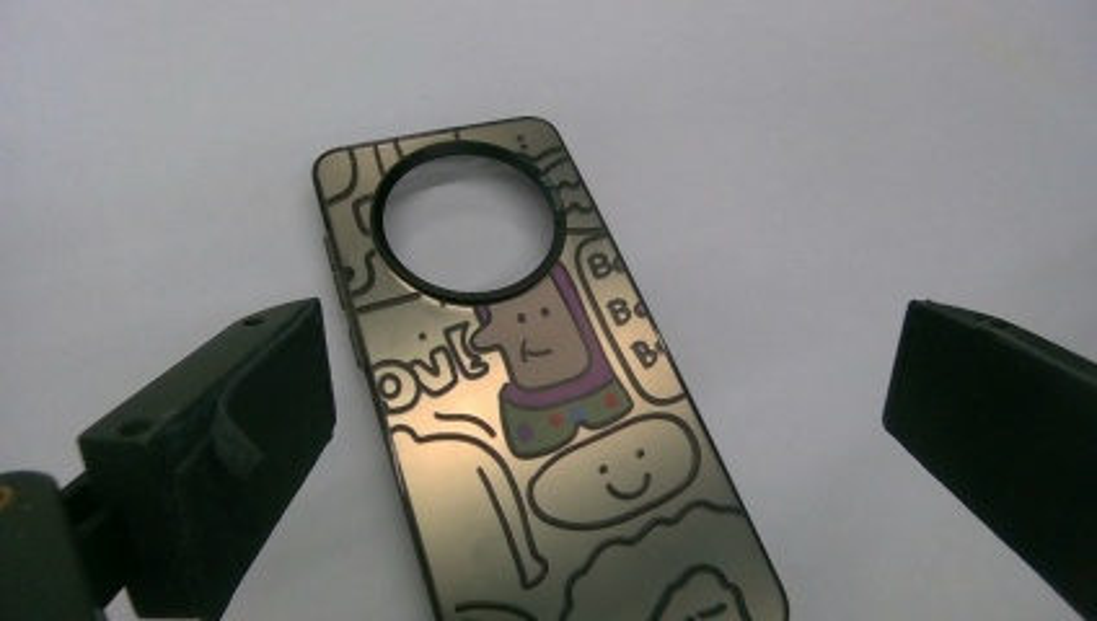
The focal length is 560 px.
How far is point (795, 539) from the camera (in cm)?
15.0
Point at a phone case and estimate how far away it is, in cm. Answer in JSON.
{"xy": [578, 513], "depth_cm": 13.2}
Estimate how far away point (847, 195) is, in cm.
21.2
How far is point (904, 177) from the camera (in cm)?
22.2
